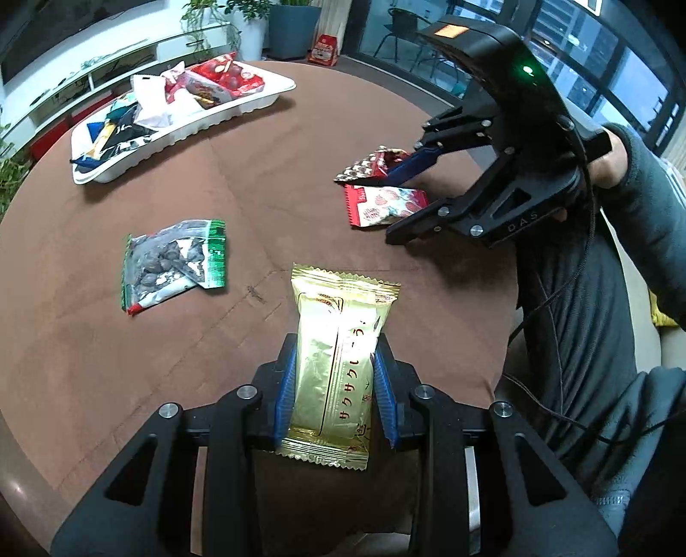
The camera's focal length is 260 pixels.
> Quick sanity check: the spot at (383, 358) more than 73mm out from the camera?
Yep.
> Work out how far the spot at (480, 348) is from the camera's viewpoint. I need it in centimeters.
Around 14.9cm.
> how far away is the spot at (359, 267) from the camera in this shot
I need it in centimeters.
Around 16.6cm.
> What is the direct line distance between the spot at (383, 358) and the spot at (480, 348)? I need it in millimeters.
Around 93mm.
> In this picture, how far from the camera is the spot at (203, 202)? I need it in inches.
Around 7.0in.
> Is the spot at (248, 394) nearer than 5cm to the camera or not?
Nope.
